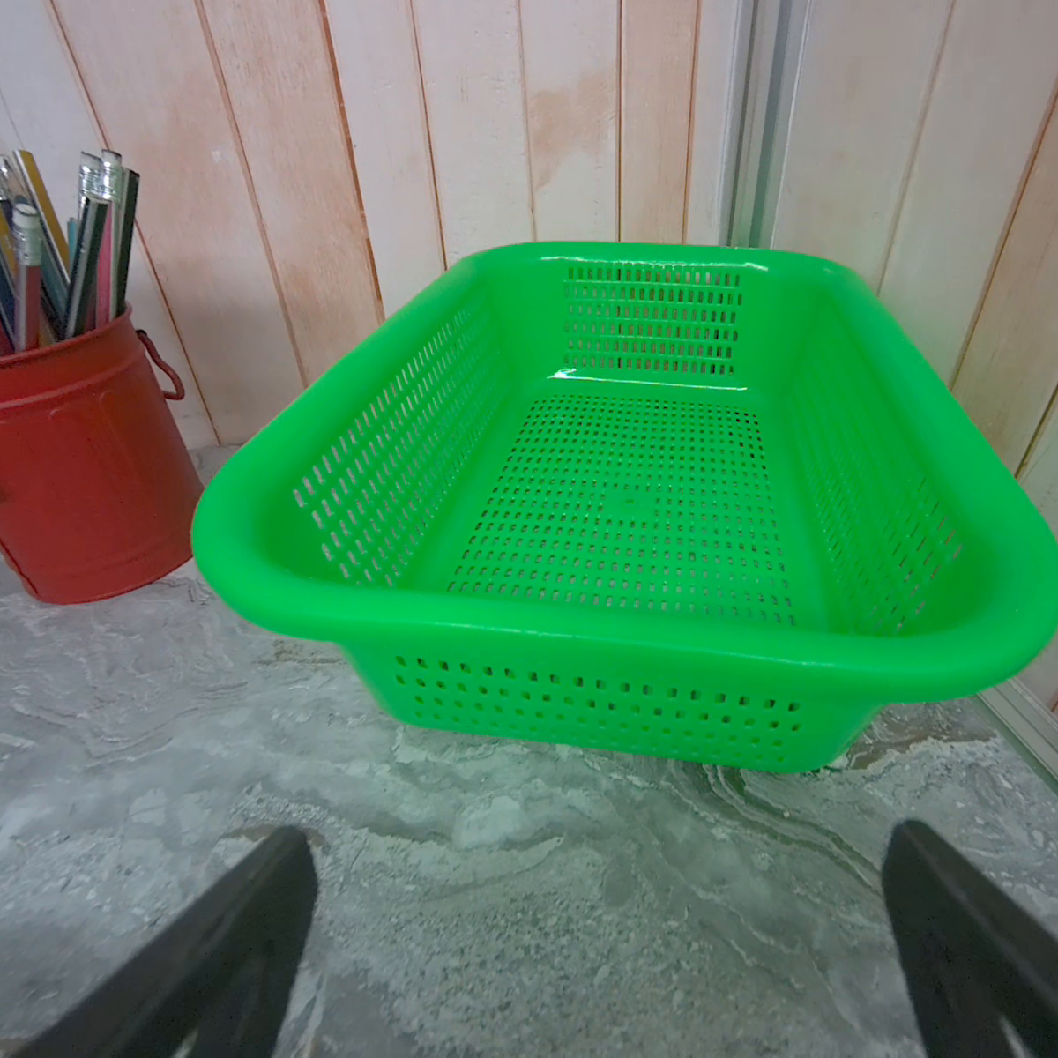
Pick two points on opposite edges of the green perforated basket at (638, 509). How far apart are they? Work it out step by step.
Actual span ≈ 26.7 cm
Edges: (248, 445), (1055, 546)
Apparent span = √((1055 − 248)² + (546 − 445)²) = 813 px
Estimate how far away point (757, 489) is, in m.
0.364
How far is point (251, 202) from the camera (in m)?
0.391
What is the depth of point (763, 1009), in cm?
16.9
